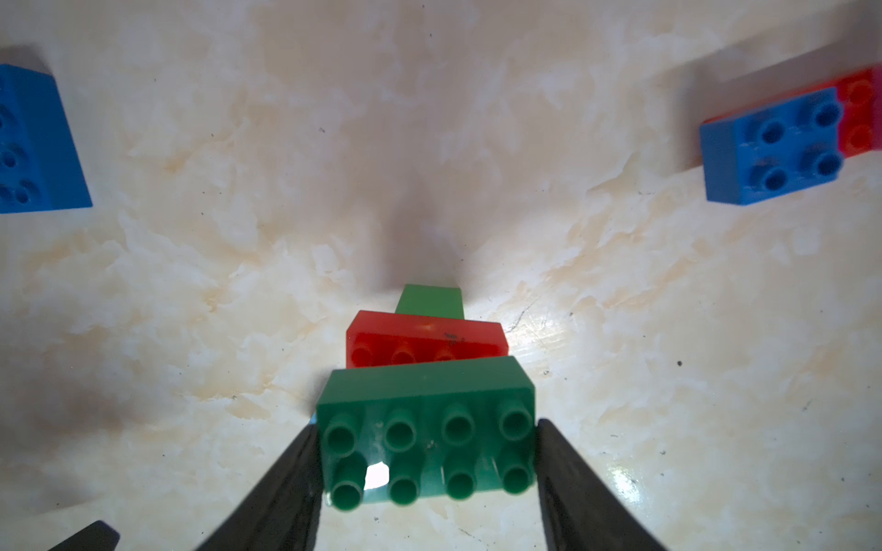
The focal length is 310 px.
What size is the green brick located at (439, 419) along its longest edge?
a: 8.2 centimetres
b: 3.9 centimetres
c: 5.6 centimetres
c
